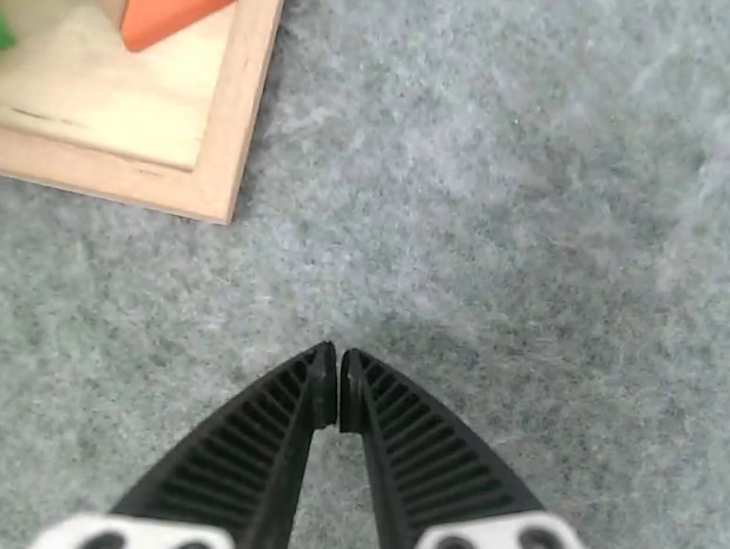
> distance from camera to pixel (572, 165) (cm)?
15.7
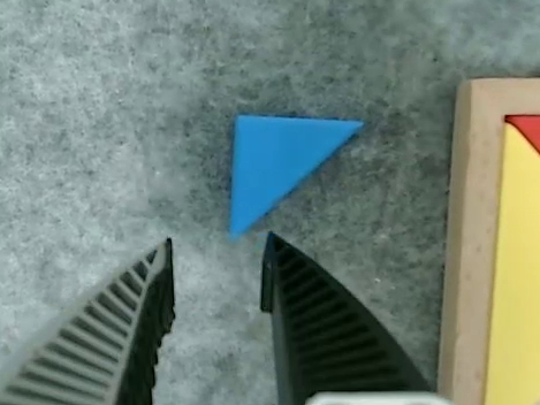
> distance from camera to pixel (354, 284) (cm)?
14.9
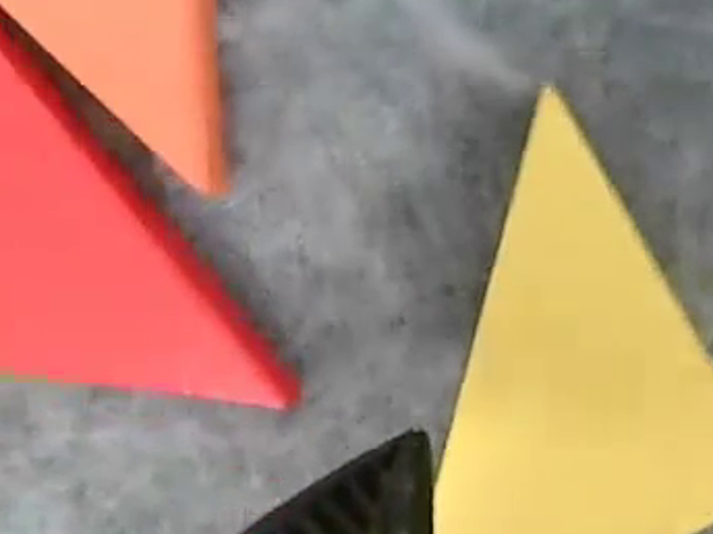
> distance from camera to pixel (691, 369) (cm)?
13.6
